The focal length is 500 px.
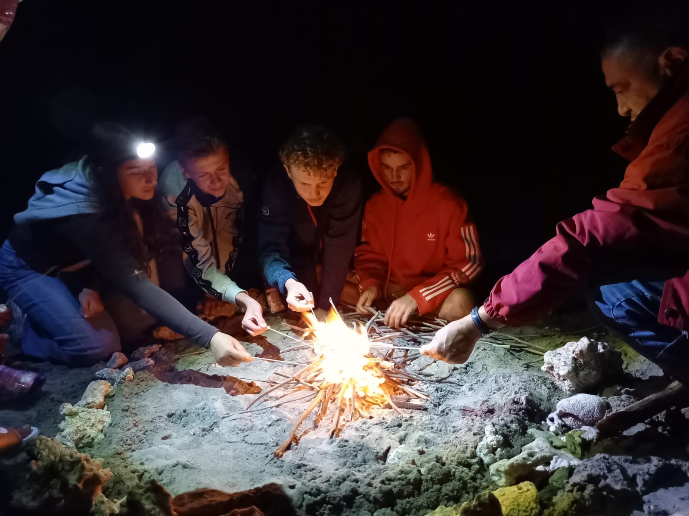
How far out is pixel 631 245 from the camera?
2.15 meters

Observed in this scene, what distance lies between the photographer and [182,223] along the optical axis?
3.54 m

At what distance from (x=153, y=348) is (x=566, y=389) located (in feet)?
9.23

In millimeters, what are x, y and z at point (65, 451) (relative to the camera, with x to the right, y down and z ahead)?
(-1210, 840, 2154)

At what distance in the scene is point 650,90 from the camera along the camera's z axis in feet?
7.43

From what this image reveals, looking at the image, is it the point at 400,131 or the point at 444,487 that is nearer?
the point at 444,487

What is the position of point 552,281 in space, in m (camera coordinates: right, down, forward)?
(0.95, 0.11, 2.27)

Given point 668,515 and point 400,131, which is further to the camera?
point 400,131

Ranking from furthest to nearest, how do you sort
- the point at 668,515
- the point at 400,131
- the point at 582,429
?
the point at 400,131, the point at 582,429, the point at 668,515

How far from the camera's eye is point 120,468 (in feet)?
8.00

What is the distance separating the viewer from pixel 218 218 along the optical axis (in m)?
3.73

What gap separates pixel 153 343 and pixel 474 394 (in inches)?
93.7

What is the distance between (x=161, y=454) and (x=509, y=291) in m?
1.93

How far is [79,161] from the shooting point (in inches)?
119

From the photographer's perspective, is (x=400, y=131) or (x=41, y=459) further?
(x=400, y=131)

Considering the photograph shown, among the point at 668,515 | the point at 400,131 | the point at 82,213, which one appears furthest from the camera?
the point at 400,131

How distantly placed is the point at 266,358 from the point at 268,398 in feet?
1.47

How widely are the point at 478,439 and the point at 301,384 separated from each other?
113cm

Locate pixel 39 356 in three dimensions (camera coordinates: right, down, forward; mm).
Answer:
(-2173, 702, 3541)

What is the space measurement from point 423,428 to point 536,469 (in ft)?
2.02

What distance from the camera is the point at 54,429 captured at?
9.26ft

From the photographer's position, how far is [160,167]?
10.8 feet

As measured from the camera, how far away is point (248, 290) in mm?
4082
